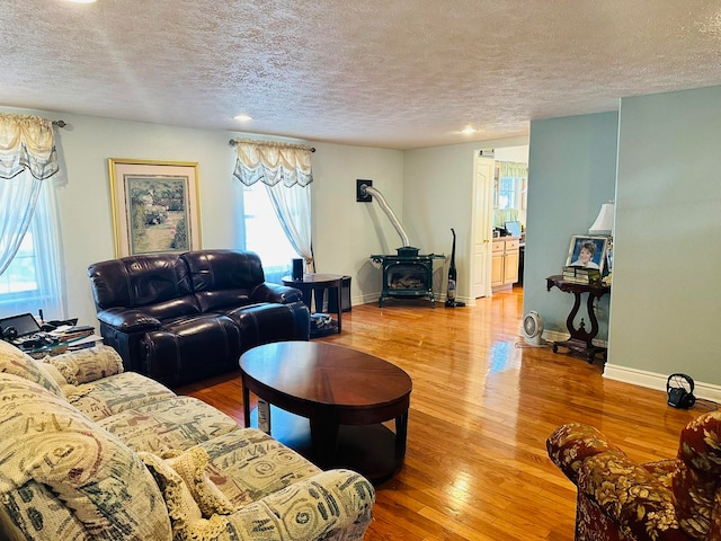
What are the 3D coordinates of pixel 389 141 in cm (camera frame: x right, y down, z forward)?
(37, -166, 621)

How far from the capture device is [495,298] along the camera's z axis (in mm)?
7367

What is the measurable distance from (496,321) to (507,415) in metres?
2.73

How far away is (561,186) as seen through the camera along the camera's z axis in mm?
4715

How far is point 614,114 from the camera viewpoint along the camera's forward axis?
14.1 feet

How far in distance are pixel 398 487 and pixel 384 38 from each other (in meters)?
2.21

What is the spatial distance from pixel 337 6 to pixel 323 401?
1741 mm

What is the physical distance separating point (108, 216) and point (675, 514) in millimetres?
4686

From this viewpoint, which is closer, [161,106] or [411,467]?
[411,467]

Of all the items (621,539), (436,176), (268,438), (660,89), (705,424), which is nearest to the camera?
(705,424)

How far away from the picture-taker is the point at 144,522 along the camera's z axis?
1041 mm

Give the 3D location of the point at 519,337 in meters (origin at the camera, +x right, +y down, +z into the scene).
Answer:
(1.72, 0.72, 5.20)

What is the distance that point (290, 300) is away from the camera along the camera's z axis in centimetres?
472

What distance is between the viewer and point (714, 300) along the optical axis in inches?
135

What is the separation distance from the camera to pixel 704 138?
11.1 feet

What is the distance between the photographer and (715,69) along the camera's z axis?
9.50 feet

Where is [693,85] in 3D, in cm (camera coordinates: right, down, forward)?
(226, -126, 327)

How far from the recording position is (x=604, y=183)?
4.46 m

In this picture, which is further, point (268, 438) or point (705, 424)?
point (268, 438)

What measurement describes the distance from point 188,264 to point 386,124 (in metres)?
2.38

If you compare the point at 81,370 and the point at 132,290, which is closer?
the point at 81,370

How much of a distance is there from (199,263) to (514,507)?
3513 millimetres

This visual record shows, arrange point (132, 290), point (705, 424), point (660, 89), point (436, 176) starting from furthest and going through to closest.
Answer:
point (436, 176) > point (132, 290) > point (660, 89) > point (705, 424)
